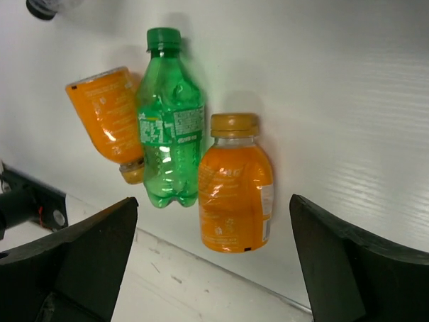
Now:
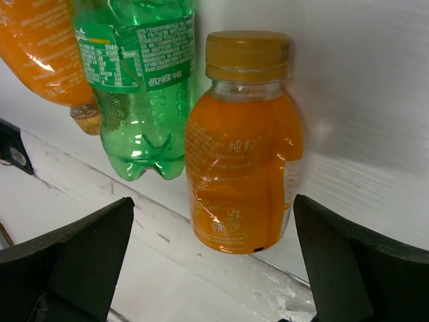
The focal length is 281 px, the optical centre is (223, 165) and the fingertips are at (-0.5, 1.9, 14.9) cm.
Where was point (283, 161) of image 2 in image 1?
[259, 184]
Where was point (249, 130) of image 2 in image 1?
[236, 164]
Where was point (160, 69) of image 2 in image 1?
[184, 133]
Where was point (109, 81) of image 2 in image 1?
[155, 140]
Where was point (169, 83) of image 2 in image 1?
[189, 142]
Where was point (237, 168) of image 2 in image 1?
[229, 188]
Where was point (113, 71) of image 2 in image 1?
[158, 134]
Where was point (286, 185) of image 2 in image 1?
[262, 202]
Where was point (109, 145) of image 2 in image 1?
[149, 185]
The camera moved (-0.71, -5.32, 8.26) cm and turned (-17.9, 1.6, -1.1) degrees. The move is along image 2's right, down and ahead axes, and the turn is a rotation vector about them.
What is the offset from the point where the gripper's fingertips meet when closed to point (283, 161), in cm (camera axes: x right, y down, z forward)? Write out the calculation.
Same point in image 1: (259, 184)
Lens distortion: small
Corrected for the turn = (259, 184) rotated by (17.9, -1.6, 1.1) degrees = (252, 95)
Shift in y = 95 - 161 = -66 px
Pixels from centre = 95 - 165 = -70 px
Depth = (focal length × move down - pixels from centre × move ahead) / shift = (281 × (-5.32) - (-70) × 8.26) / (-66) = (-1494.92 - (-578.2)) / (-66) = -916.72 / (-66) = 13.9 cm
Right of the camera = (x - centre x) × depth / focal length = (283 - 223) × 13.9 / 281 = 3.0 cm
Down from the camera = (y - centre y) × depth / focal length = (161 - 165) × 13.9 / 281 = -0.2 cm
From the fingertips = (right, down, depth) - fingertips = (3.0, -0.2, 13.9) - (-0.5, 1.9, 14.9) = (3.5, -2.1, -1.0) cm
Would closing now pinch that exact spot? no
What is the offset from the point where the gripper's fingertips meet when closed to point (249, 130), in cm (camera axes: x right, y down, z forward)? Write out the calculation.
Same point in image 1: (236, 164)
Lens distortion: small
Corrected for the turn = (236, 164) rotated by (17.9, -1.6, 1.1) degrees = (229, 73)
Shift in y = 73 - 130 = -57 px
Pixels from centre = 73 - 165 = -92 px
Depth = (focal length × move down - pixels from centre × move ahead) / shift = (281 × (-5.32) - (-92) × 8.26) / (-57) = (-1494.92 - (-759.92)) / (-57) = -735 / (-57) = 12.9 cm
Right of the camera = (x - centre x) × depth / focal length = (249 - 223) × 12.9 / 281 = 1.2 cm
Down from the camera = (y - centre y) × depth / focal length = (130 - 165) × 12.9 / 281 = -1.6 cm
From the fingertips = (right, down, depth) - fingertips = (1.2, -1.6, 12.9) - (-0.5, 1.9, 14.9) = (1.7, -3.5, -2.0) cm
Would closing now pinch that exact spot? no
